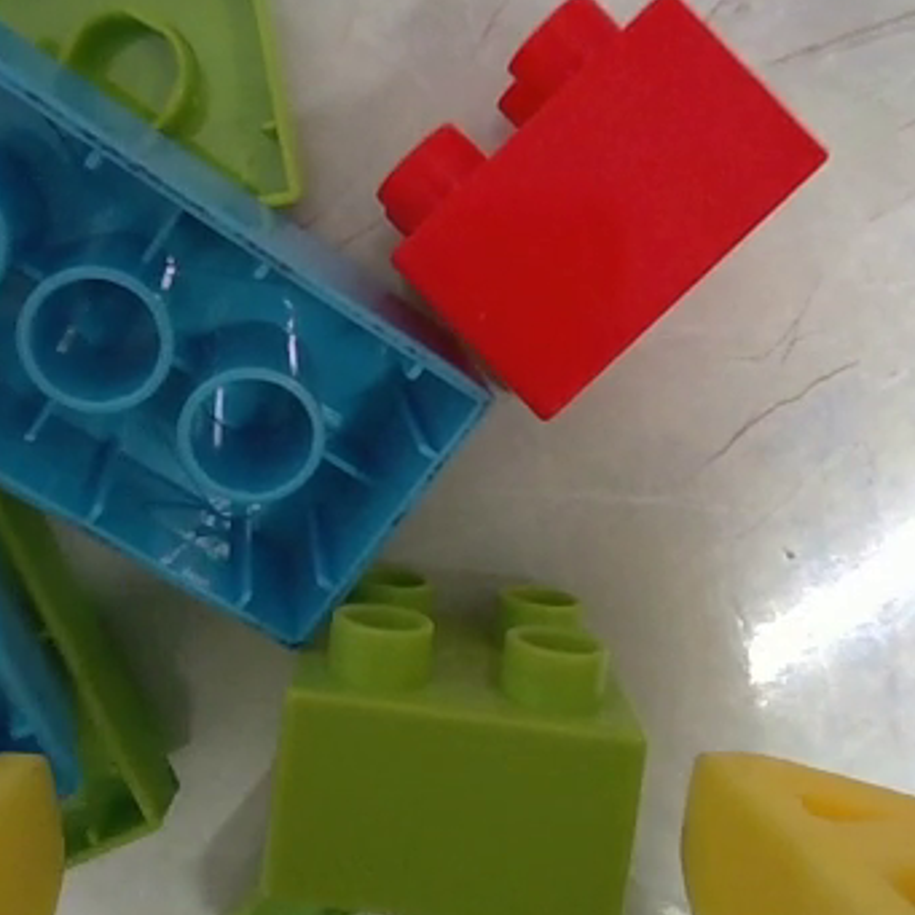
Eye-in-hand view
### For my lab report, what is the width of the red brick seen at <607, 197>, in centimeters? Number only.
3.2

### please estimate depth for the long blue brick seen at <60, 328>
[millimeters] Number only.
91

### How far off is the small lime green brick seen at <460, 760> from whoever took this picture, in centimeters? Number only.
8.9

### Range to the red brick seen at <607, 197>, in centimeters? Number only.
8.7

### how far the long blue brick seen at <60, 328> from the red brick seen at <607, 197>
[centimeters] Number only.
4.8

